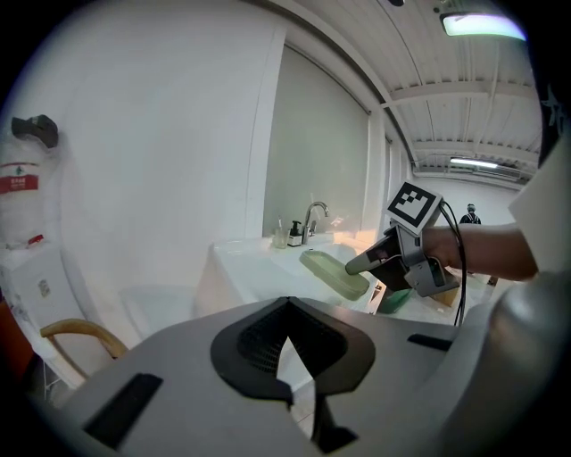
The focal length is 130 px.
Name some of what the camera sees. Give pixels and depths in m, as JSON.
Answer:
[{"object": "dish", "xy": [334, 272], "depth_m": 0.234}]

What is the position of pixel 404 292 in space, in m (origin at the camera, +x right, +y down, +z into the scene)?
(1.052, 0.573, 0.901)

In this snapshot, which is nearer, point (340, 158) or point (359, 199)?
point (340, 158)

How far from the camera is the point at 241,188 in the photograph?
1.986 feet

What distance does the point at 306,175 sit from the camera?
1003 mm

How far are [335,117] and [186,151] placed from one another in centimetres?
139.8

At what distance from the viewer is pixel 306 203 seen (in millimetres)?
1055

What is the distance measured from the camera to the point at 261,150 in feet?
2.04

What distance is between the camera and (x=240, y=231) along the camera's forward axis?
63.9 centimetres

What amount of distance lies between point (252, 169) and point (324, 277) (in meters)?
0.59

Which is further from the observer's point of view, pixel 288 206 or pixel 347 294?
pixel 288 206

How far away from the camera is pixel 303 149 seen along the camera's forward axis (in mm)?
943

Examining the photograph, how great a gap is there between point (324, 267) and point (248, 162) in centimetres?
58.9

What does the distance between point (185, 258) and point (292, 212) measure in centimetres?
72.9

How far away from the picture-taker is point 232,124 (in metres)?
0.52

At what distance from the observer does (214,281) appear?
598 mm

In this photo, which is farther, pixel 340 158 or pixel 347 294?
pixel 340 158

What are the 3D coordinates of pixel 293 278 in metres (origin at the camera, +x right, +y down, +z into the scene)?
(0.022, 0.168, 0.427)
